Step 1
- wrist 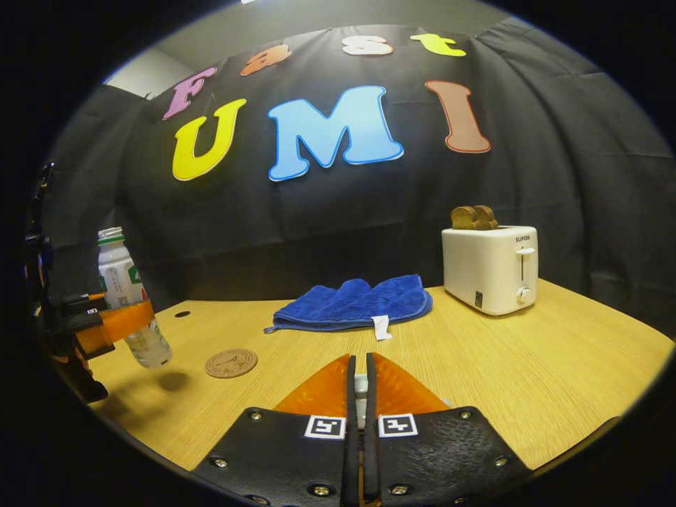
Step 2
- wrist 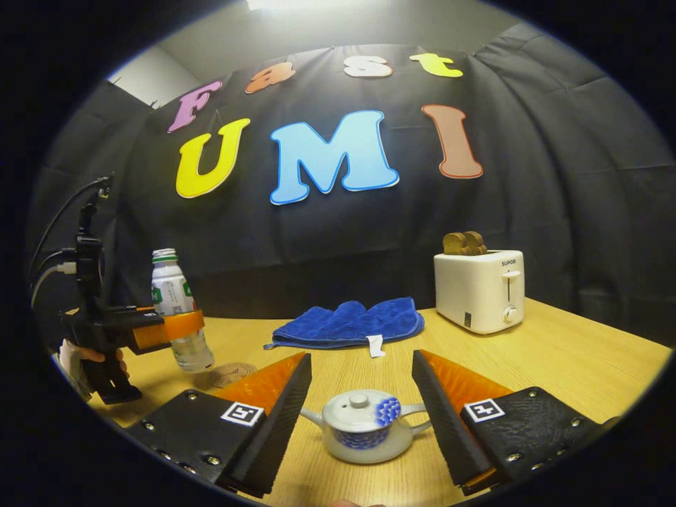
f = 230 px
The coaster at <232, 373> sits twenty-eight centimetres from the camera.
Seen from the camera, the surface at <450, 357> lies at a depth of twenty-nine centimetres.
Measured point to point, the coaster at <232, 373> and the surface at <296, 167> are sixty-five centimetres apart.
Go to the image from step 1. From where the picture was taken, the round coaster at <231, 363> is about twenty-six centimetres away.
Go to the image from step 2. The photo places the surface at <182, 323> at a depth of twenty-two centimetres.
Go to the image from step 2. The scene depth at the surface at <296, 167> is sixty-seven centimetres.
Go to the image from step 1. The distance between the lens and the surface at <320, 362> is twenty-seven centimetres.
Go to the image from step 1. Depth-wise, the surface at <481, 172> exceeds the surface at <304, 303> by eight centimetres.
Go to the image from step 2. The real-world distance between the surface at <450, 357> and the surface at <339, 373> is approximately seventeen centimetres.
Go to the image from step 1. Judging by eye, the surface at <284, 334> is thirty-seven centimetres from the camera.
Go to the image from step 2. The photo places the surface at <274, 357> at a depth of thirty-five centimetres.
